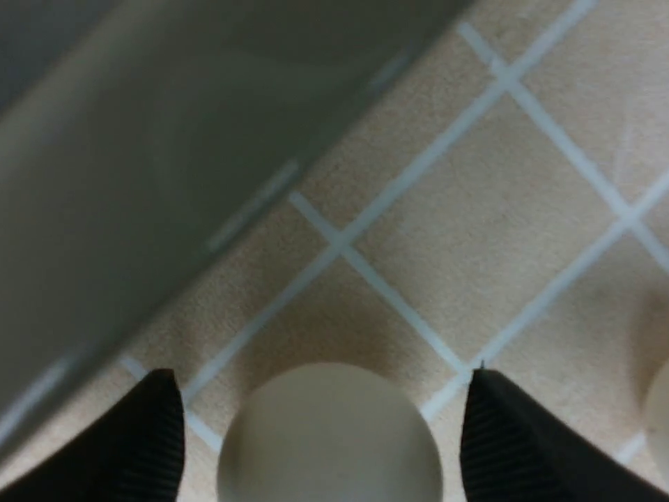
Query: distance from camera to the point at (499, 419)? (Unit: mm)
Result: around 100 mm
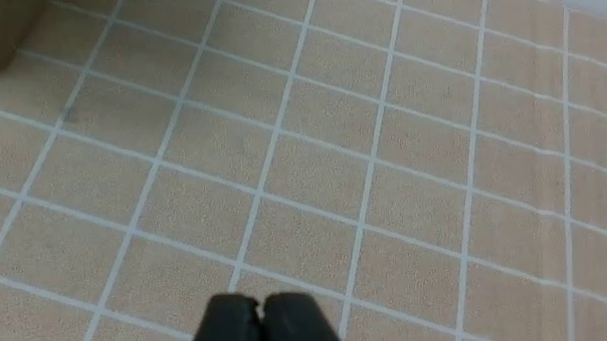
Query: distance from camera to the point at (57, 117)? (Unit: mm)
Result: around 405 mm
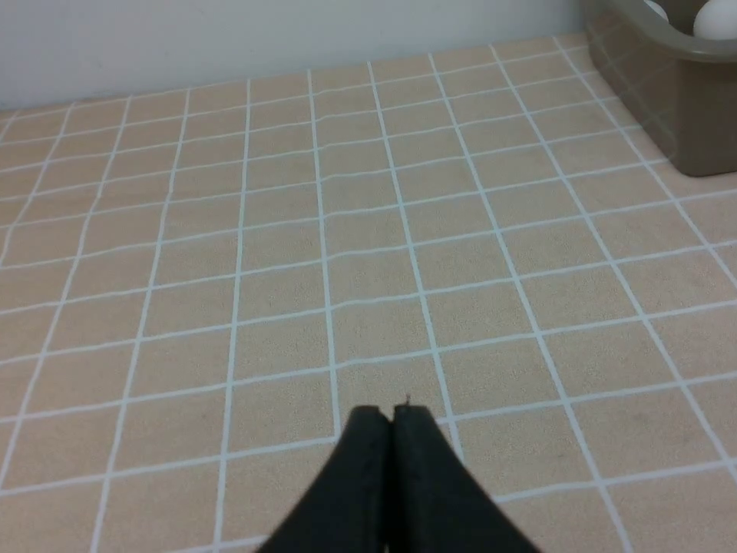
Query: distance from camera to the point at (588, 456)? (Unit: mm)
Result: around 264 mm
